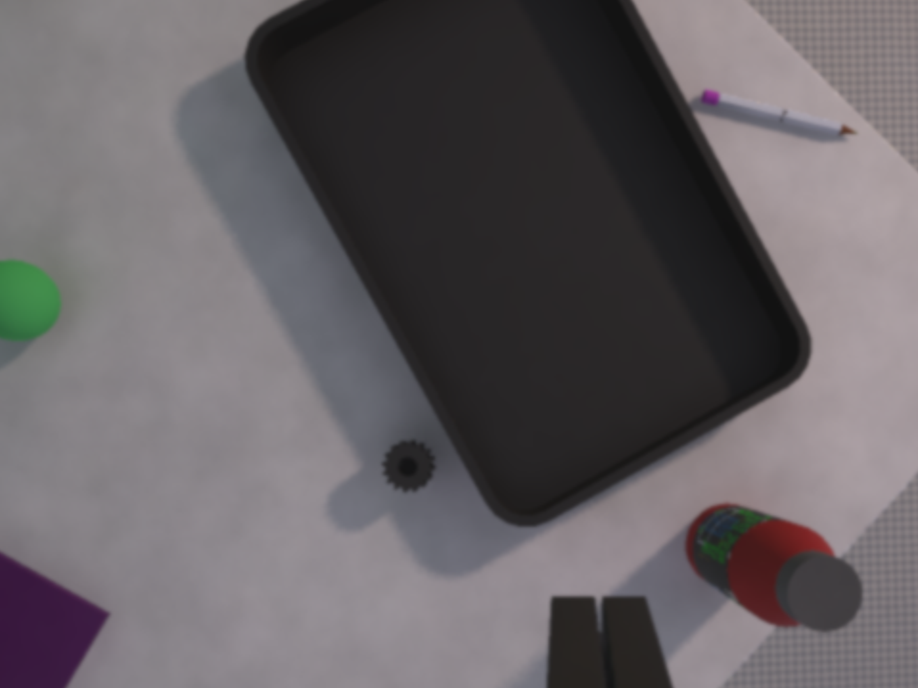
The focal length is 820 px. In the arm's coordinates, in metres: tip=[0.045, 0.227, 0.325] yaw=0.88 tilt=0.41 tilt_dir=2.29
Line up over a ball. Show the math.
Ball: pixel (14, 299)
Spot straight below the gripper: (515, 491)
Offset right in the picture ≈ -0.239 m
Offset up in the picture ≈ 0.098 m
Picture right, in the arm's axes = (cos(yaw), sin(yaw)) = (cos(0.88), sin(0.88)) = (0.637, 0.771)
Picture up, in the arm's axes = (-sin(yaw), cos(yaw)) = (-0.771, 0.637)
Move = offset right × picture right + offset up × picture up = -0.239 × (0.637, 0.771) + 0.098 × (-0.771, 0.637) = (-0.228, -0.122) m
Goal = tip + move = (0.045, 0.227) + (-0.228, -0.122) = (-0.183, 0.105) m
Distance to move = √((-0.228)² + (-0.122)²) = 0.259 m
Lined up already (within 0.02 m)? 0.259 ≥ 0.02, so no
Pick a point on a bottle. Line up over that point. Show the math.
Bottle: pixel (773, 568)
Spot straight below the gripper: (515, 491)
Offset right in the picture ≈ 0.101 m
Offset up in the picture ≈ -0.024 m
Picture right, in the arm's axes = (cos(yaw), sin(yaw)) = (cos(0.88), sin(0.88)) = (0.637, 0.771)
Picture up, in the arm's axes = (-sin(yaw), cos(yaw)) = (-0.771, 0.637)
Move = offset right × picture right + offset up × picture up = 0.101 × (0.637, 0.771) + (-0.024) × (-0.771, 0.637) = (0.083, 0.063) m
Goal = tip + move = (0.045, 0.227) + (0.083, 0.063) = (0.128, 0.290) m
Distance to move = √(0.083² + 0.063²) = 0.104 m
Lined up already (within 0.02 m)? 0.104 ≥ 0.02, so no
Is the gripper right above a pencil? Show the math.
Pencil: pixel (775, 114)
Spot straight below the gripper: (515, 491)
Offset right in the picture ≈ 0.140 m
Offset up in the picture ≈ 0.200 m
Picture right, in the arm's axes = (cos(yaw), sin(yaw)) = (cos(0.88), sin(0.88)) = (0.637, 0.771)
Picture up, in the arm's axes = (-sin(yaw), cos(yaw)) = (-0.771, 0.637)
Move = offset right × picture right + offset up × picture up = 0.140 × (0.637, 0.771) + 0.200 × (-0.771, 0.637) = (-0.065, 0.235) m
Goal = tip + move = (0.045, 0.227) + (-0.065, 0.235) = (-0.020, 0.462) m
Distance to move = √((-0.065)² + 0.235²) = 0.244 m
Lined up (within 0.02 m)? 0.244 ≥ 0.02, so no
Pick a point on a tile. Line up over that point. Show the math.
Tile: pixel (10, 641)
Spot straight below the gripper: (515, 491)
Offset right in the picture ≈ -0.262 m
Offset up in the picture ≈ -0.072 m
Picture right, in the arm's axes = (cos(yaw), sin(yaw)) = (cos(0.88), sin(0.88)) = (0.637, 0.771)
Picture up, in the arm's axes = (-sin(yaw), cos(yaw)) = (-0.771, 0.637)
Move = offset right × picture right + offset up × picture up = -0.262 × (0.637, 0.771) + (-0.072) × (-0.771, 0.637) = (-0.111, -0.248) m
Goal = tip + move = (0.045, 0.227) + (-0.111, -0.248) = (-0.066, -0.021) m
Distance to move = √((-0.111)² + (-0.248)²) = 0.272 m
Lined up already (within 0.02 m)? 0.272 ≥ 0.02, so no
